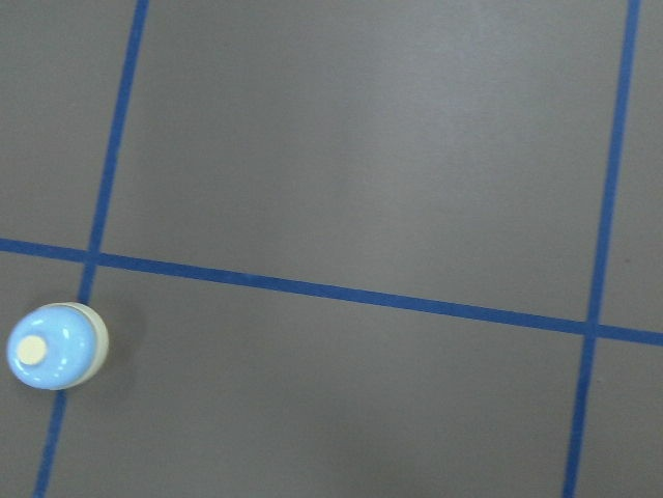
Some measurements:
Less than 0.2 meters between the lens and the spot at (84, 351)? (yes/no)
Answer:
no
Tell me which of the spot at (68, 352) and the spot at (463, 123) is more distant from the lens. Tell me briefly.
Answer:
The spot at (463, 123) is the more distant one.
If I'm looking through this camera, how far away is the spot at (578, 393)? (in metres) Tell me briefly.
Answer:
Around 0.370 meters.
Find the distance between the spot at (50, 166) and the camera. (in metres) Tell me briefly.
Answer:
About 0.381 meters from the camera.
Distance, the spot at (84, 351) to the spot at (578, 393)? (in metres) Tell me briefly.
Answer:
About 0.371 meters apart.
What depth would a depth sensor at the camera report for the spot at (403, 397)? (in metres) Tell me briefly.
Answer:
That's 0.369 meters.
Measure the straight-line distance from the spot at (50, 166) to the spot at (68, 352). (in metres) Tell me briefly.
Answer:
~0.152 meters
Checking: how far is the spot at (403, 397) from the spot at (150, 255)? (in metres) Tell me briefly.
Answer:
It comes to 0.226 meters.
